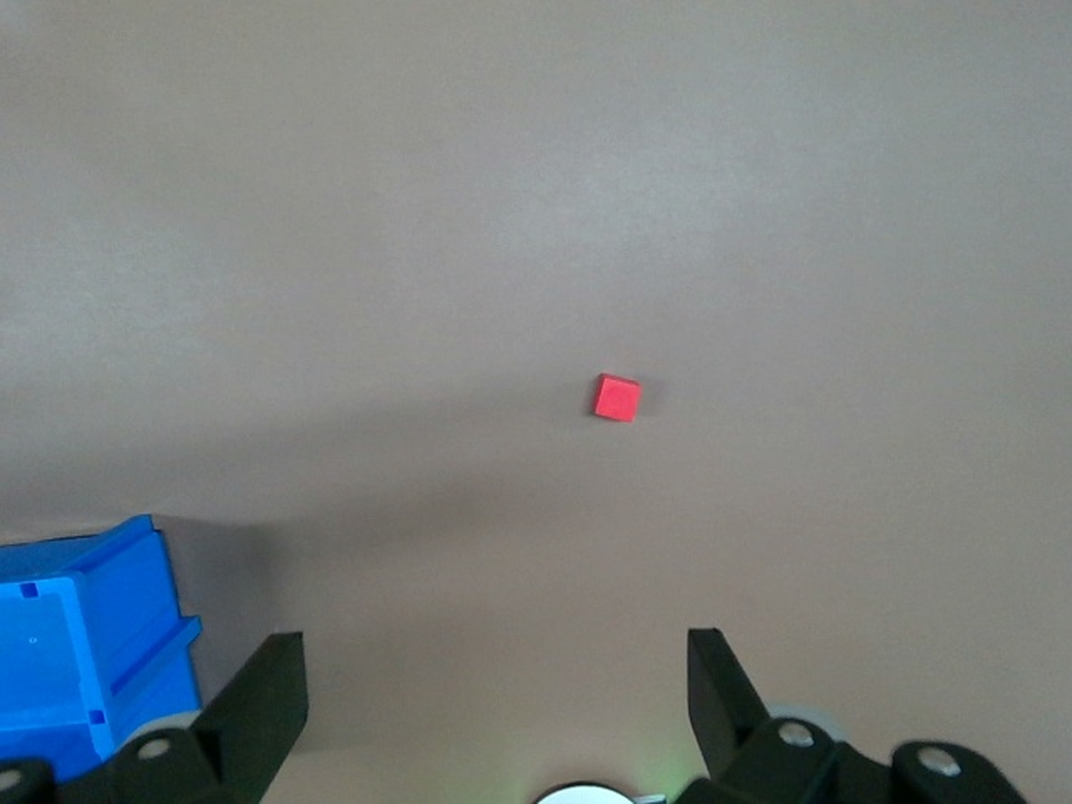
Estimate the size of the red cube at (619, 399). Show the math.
True span ≈ 4.2 cm
Endpoints: (595, 394), (639, 403)
Apparent span = sqrt((639 - 595)^2 + (403 - 394)^2) = 45 px
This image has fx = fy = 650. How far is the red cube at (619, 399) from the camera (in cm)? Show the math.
Distance from the camera = focal length * true span / apparent span = 650 * 4.2 / 45 = 60.7 cm
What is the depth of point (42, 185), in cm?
60.5
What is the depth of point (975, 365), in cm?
61.8
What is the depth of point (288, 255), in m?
0.612
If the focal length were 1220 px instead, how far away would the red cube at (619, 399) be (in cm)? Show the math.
Distance from the camera = focal length * true span / apparent span = 1220 * 4.2 / 45 = 113.9 cm
